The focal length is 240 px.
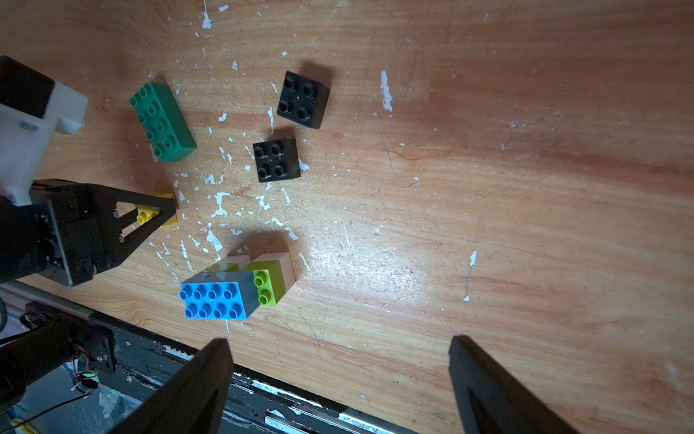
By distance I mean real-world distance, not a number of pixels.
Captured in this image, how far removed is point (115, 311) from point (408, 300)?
0.415 metres

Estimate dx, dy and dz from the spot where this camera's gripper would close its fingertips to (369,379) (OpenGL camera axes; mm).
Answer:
(30, -109, -152)

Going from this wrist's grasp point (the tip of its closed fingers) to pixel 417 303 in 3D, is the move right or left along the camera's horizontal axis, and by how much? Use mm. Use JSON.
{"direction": "right", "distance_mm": 68}

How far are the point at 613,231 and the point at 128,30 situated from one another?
447 mm

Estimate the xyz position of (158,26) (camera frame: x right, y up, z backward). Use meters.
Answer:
(-0.174, 0.166, -0.234)

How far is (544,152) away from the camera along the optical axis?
166mm

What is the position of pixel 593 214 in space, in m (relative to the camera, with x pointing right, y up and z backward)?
(0.173, -0.002, -0.165)

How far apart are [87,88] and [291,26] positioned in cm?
26.3

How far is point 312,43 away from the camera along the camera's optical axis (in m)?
0.196

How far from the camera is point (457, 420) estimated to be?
22.7cm

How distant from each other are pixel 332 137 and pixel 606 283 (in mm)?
224

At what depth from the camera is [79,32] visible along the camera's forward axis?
0.867ft

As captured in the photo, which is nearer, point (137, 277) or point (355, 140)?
point (355, 140)

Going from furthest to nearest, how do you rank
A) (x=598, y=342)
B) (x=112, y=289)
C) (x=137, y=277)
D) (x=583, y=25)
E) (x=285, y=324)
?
(x=112, y=289), (x=137, y=277), (x=285, y=324), (x=598, y=342), (x=583, y=25)

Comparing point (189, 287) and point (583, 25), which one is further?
point (189, 287)

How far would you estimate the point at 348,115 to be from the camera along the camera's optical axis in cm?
19.9

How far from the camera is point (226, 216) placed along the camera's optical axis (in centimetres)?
25.8

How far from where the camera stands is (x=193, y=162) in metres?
0.256

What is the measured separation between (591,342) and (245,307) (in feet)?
0.878

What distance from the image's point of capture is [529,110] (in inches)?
6.45

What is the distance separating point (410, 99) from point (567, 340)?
210 mm

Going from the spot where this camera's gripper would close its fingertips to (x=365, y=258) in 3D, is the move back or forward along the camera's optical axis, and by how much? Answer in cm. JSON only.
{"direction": "forward", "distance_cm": 12.6}

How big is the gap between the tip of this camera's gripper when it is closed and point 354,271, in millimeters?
132

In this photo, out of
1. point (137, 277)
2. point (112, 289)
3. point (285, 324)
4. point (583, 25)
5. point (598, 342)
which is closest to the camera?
point (583, 25)

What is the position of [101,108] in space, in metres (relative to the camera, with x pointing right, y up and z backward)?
(-0.274, 0.110, -0.279)

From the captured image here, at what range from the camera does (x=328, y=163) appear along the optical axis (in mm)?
213

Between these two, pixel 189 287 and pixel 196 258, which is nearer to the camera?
pixel 189 287
